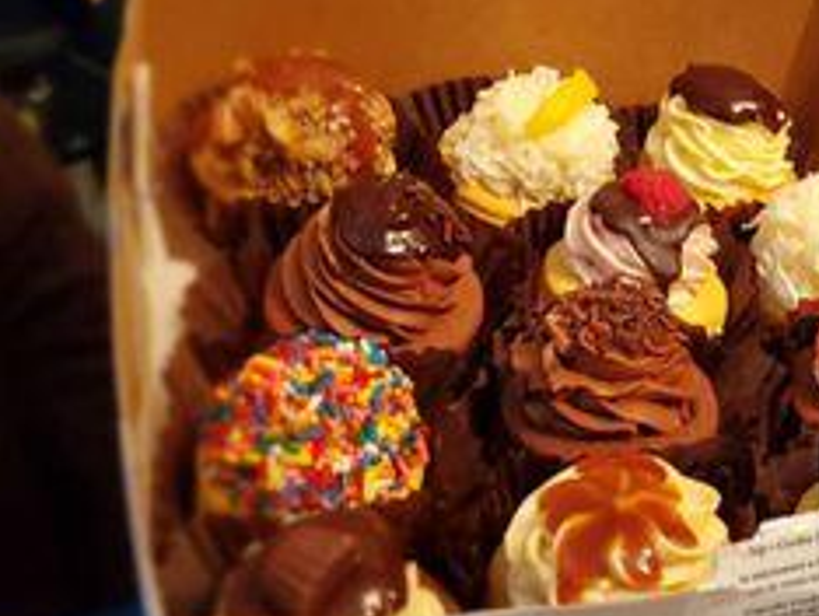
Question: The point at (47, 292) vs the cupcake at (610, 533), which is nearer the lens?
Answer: cupcake at (610, 533)

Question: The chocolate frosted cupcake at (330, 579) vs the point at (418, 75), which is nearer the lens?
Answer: chocolate frosted cupcake at (330, 579)

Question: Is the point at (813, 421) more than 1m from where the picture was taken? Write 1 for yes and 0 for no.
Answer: 0

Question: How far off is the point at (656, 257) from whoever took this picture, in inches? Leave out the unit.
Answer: 24.5

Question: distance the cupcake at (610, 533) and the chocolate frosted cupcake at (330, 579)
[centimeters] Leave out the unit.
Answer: 8.1

